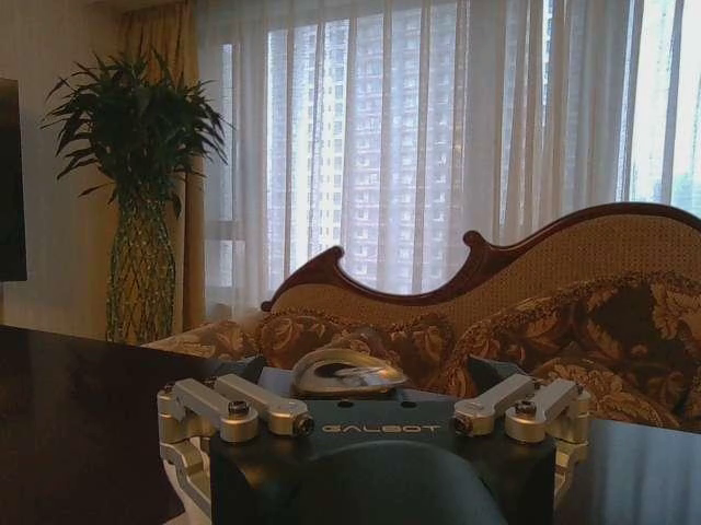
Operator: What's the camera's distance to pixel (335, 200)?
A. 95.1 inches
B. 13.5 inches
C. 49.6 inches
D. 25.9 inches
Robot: A. 95.1 inches
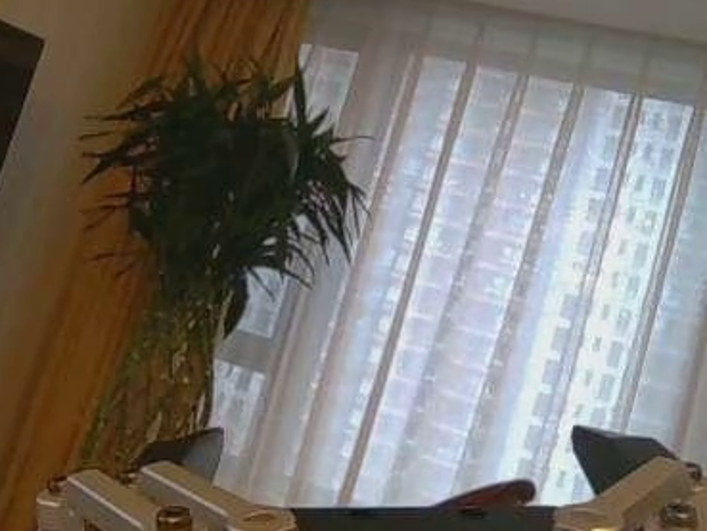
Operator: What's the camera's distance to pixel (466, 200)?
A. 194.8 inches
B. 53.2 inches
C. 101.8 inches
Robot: C. 101.8 inches
